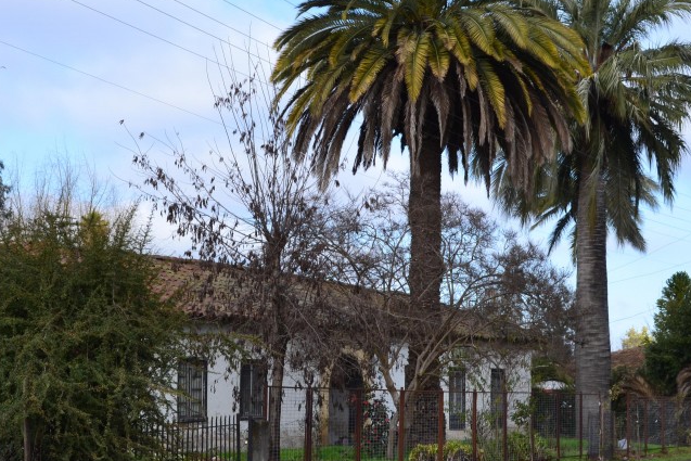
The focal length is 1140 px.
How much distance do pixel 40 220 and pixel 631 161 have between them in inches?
885

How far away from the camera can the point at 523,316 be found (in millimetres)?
30065

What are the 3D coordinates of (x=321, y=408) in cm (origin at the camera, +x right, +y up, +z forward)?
(-49, -366, 2362)

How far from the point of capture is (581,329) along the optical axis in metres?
34.5

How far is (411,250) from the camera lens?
27.2 m

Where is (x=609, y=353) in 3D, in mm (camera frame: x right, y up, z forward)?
(8054, -3741, 35226)

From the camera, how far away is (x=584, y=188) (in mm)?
34946

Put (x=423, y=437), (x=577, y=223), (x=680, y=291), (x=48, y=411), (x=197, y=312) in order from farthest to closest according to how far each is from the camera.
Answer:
(x=680, y=291)
(x=577, y=223)
(x=423, y=437)
(x=197, y=312)
(x=48, y=411)

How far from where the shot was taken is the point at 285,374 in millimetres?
26830

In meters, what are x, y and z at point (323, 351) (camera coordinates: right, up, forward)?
(-0.44, -2.47, 23.34)

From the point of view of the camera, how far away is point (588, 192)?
34.7 m

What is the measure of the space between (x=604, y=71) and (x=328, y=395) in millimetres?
13992

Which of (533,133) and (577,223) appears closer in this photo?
(533,133)

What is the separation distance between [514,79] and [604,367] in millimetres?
12013

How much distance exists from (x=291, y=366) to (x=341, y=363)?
286cm

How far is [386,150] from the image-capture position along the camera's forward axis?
26.1m

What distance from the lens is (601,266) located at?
3474 centimetres

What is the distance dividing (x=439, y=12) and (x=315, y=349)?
346 inches

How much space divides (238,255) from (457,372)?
35.4 feet

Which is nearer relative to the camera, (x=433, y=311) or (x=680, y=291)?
(x=433, y=311)

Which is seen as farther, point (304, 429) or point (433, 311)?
point (433, 311)

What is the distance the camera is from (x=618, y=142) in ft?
117

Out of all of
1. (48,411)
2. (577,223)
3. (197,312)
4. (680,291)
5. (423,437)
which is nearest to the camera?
(48,411)
